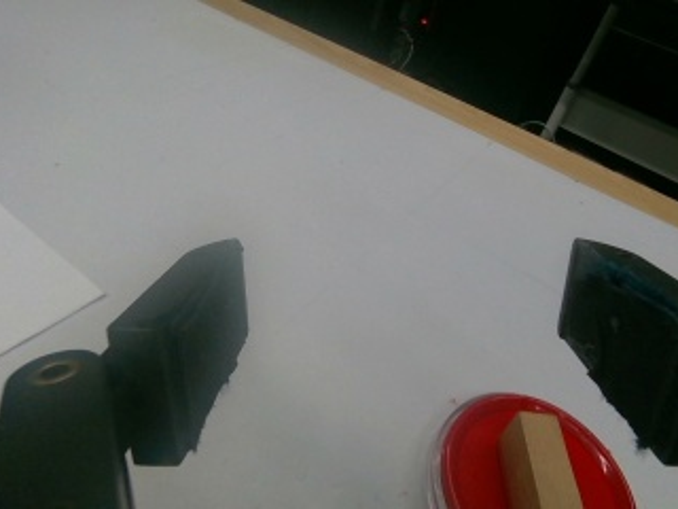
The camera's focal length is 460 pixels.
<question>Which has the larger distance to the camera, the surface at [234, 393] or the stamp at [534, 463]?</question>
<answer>surface at [234, 393]</answer>
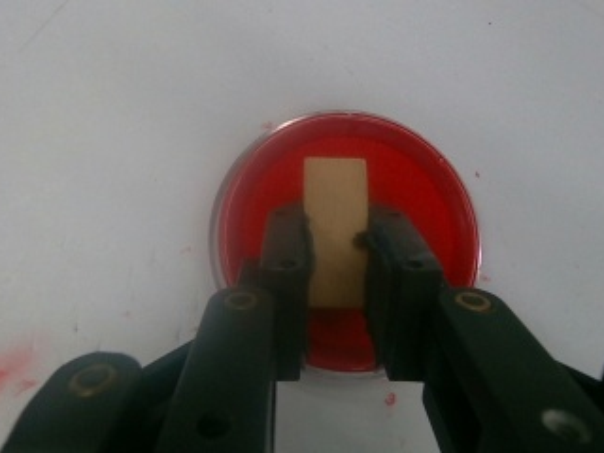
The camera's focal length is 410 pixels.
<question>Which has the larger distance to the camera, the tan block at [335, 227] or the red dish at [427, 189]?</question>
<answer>red dish</answer>
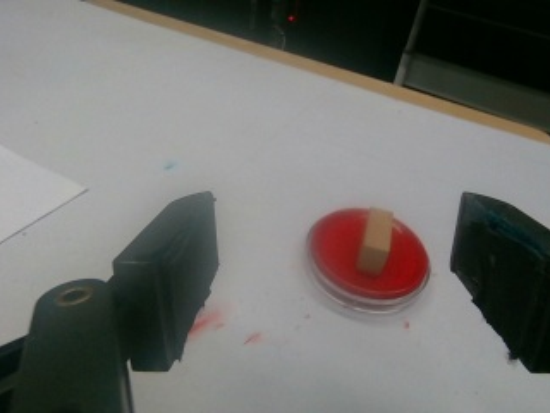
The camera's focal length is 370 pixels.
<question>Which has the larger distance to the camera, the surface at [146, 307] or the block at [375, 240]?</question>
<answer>block at [375, 240]</answer>
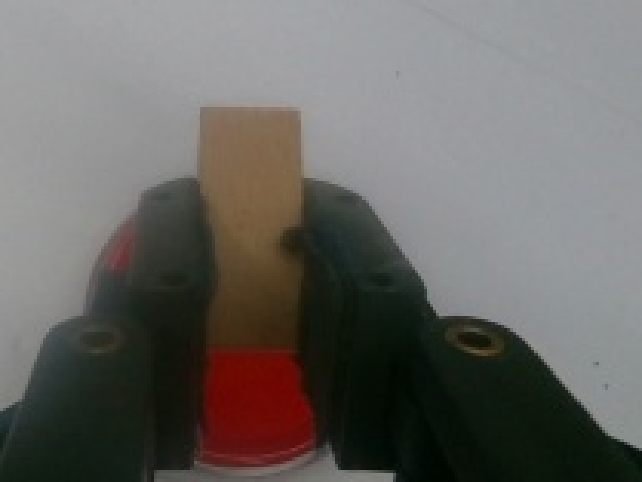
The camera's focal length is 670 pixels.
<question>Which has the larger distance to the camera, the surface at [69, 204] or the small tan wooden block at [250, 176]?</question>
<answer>surface at [69, 204]</answer>
